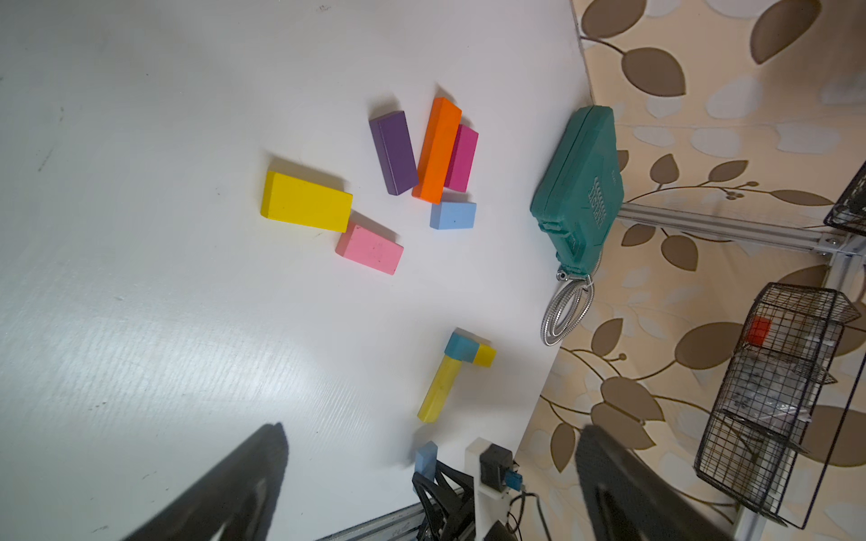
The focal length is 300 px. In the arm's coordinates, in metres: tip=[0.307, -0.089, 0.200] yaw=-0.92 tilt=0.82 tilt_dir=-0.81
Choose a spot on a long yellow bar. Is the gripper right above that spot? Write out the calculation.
Long yellow bar: pixel (439, 387)
Spot straight below the gripper: (242, 274)
Error right in the image ≈ 0.190 m
Error up in the image ≈ -0.210 m
Image right, in the arm's axes = (cos(yaw), sin(yaw)) = (cos(-0.92), sin(-0.92)) = (0.606, -0.796)
Image up, in the arm's axes = (-sin(yaw), cos(yaw)) = (0.796, 0.606)
Move = error right × image right + error up × image up = 0.190 × (0.606, -0.796) + (-0.210) × (0.796, 0.606) = (-0.052, -0.278) m
Target = tip + move = (0.307, -0.089) + (-0.052, -0.278) = (0.255, -0.367) m
Distance to move = √((-0.052)² + (-0.278)²) = 0.283 m
Lined up (within 0.02 m)? 0.283 ≥ 0.02, so no
